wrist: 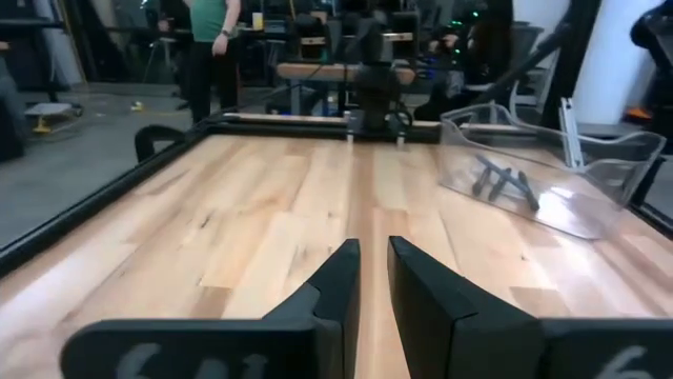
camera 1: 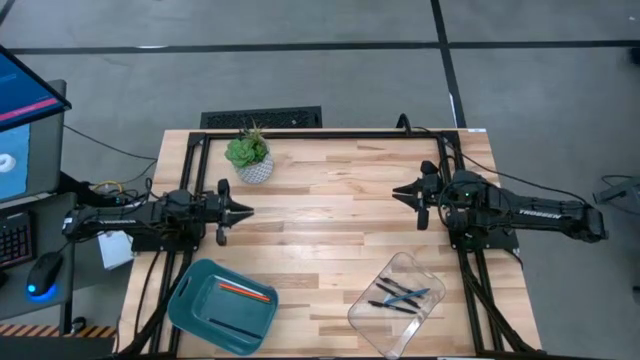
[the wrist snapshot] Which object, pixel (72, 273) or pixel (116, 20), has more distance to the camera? Pixel (116, 20).
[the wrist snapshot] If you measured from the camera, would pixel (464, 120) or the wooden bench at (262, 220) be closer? The wooden bench at (262, 220).
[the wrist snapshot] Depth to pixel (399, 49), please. 51 cm.
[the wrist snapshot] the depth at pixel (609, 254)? 39 cm.
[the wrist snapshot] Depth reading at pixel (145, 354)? 4 cm.
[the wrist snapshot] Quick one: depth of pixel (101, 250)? 37 cm.
